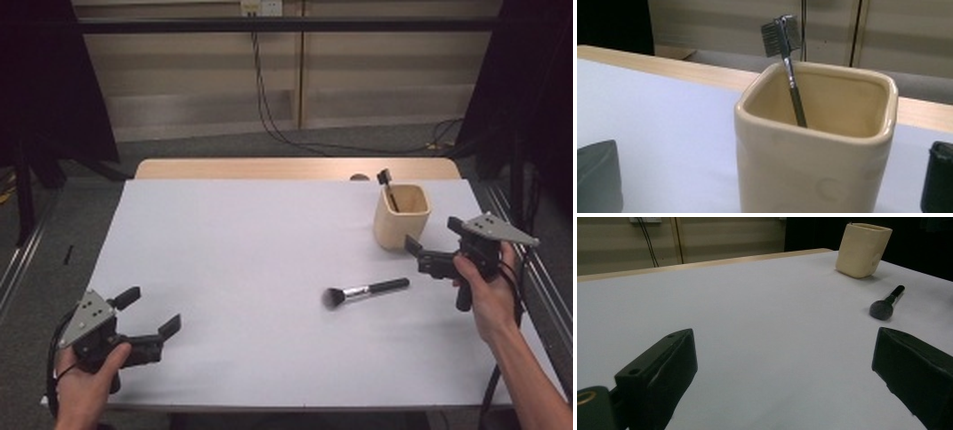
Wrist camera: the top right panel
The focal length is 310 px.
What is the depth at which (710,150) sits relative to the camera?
1.013ft

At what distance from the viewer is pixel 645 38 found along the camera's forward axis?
1.381 meters

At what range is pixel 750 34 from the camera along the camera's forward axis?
1574 mm

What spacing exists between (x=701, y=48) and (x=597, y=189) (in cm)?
170.0

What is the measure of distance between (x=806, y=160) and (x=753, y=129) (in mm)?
31

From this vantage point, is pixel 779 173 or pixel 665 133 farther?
pixel 665 133

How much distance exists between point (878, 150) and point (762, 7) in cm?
142.6

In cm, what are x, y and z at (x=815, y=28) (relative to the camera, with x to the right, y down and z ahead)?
(22.4, -35.2, 146.4)

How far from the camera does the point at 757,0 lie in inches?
58.38

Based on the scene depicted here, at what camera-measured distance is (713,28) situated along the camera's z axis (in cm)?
162.6

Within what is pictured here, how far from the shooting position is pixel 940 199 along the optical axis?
83 mm

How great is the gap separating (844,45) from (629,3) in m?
0.944

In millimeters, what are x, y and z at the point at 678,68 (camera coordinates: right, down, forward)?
(-149, -65, 533)

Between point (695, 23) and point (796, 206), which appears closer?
point (796, 206)

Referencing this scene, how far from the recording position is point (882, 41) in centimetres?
141.6

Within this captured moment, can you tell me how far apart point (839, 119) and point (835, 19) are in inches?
50.48

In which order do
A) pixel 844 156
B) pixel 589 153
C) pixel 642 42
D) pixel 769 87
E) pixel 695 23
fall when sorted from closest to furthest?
pixel 589 153, pixel 844 156, pixel 769 87, pixel 642 42, pixel 695 23

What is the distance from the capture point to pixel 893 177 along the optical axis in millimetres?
278

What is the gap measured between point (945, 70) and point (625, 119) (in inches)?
55.13

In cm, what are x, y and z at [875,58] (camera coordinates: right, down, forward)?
(49.3, -21.3, 145.9)

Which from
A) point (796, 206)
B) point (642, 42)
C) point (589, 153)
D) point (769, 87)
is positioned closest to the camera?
point (589, 153)

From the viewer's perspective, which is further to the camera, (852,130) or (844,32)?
(844,32)

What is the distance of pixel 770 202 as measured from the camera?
7.14 inches
